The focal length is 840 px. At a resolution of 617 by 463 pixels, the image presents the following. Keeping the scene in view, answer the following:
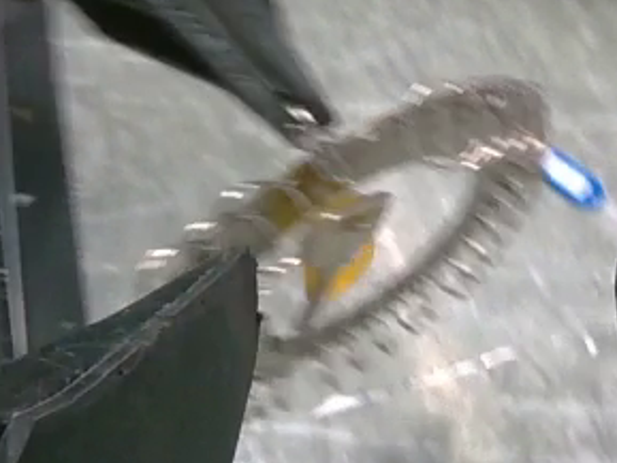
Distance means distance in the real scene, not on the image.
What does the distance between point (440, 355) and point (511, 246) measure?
7.7 centimetres

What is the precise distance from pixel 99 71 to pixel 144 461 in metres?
0.482

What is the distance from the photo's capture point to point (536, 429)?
16.97 inches

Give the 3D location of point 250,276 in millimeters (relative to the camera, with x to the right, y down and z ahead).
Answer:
(-9, 7, 147)

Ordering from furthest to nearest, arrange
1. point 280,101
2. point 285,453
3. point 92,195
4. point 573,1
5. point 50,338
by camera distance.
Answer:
point 573,1
point 92,195
point 50,338
point 285,453
point 280,101

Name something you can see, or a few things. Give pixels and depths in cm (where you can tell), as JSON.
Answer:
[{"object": "keyring", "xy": [445, 129]}, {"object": "yellow tag", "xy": [336, 263]}, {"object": "blue tag", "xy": [571, 180], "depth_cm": 48.8}]

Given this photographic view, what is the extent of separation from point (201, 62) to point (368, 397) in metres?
0.281

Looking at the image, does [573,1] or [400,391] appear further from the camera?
[573,1]

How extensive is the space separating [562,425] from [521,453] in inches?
1.03

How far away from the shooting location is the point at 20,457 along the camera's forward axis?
78 mm

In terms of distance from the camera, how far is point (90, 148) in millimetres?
529

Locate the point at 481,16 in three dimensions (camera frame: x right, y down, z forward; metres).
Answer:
(0.117, -0.147, 0.553)

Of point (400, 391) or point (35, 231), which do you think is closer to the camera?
point (400, 391)

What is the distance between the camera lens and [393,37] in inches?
21.67

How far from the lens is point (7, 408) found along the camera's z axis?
0.086 meters

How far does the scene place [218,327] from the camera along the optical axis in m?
0.129

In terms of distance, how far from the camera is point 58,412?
0.085m

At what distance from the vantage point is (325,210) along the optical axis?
0.198 m
